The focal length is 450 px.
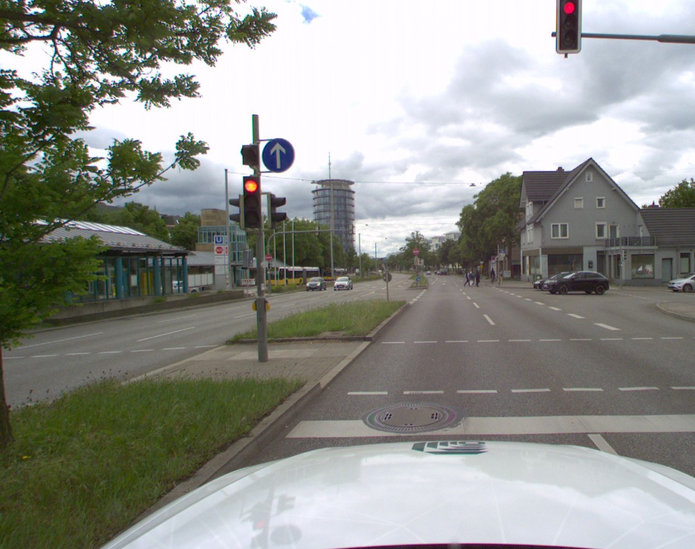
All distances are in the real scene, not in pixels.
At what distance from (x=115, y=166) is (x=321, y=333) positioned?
644 centimetres

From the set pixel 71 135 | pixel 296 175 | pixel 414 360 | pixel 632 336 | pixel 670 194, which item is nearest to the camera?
pixel 71 135

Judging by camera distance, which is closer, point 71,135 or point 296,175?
point 71,135

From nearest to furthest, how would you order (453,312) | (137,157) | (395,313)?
(137,157)
(395,313)
(453,312)

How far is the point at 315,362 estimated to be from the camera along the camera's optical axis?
25.8 ft

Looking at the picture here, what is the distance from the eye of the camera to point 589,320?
487 inches

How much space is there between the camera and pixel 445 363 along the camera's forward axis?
7.44 meters

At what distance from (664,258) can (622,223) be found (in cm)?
563

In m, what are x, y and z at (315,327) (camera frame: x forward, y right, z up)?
(10.82, -0.62, -1.21)

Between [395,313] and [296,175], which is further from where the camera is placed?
[395,313]

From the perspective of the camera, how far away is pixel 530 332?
34.5 ft

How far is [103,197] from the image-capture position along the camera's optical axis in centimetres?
467

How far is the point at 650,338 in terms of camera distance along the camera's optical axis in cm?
886

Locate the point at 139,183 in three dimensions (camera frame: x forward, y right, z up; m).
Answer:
(3.97, -1.57, 0.71)

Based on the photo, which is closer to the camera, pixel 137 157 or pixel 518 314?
pixel 137 157

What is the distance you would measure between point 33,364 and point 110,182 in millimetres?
7327

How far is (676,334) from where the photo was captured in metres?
9.18

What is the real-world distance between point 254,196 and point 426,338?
4891 mm

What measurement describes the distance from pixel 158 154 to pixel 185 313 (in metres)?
21.6

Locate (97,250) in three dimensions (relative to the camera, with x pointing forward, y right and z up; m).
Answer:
(4.22, -1.97, 0.20)

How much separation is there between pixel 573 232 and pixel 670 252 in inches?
343

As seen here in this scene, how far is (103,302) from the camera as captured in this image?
921 inches

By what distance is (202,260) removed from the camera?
200 feet
